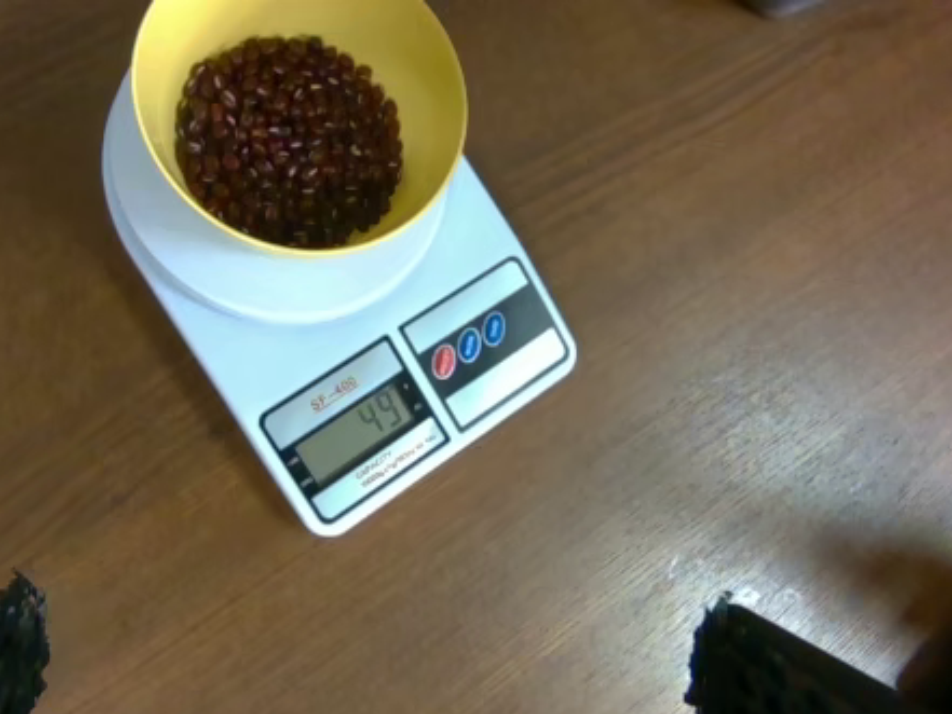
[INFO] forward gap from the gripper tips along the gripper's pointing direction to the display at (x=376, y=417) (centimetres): 20.1
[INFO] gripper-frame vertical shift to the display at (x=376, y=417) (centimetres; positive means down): 7.5
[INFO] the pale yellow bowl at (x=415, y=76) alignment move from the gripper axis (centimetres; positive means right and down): 1.4, -6.1
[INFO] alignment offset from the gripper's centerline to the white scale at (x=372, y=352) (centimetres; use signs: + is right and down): -0.4, 4.9
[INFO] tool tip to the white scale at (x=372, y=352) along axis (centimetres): 21.3
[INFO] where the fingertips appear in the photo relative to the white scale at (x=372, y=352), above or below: below
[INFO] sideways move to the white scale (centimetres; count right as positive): -0.4
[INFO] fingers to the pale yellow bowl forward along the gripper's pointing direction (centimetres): 23.9
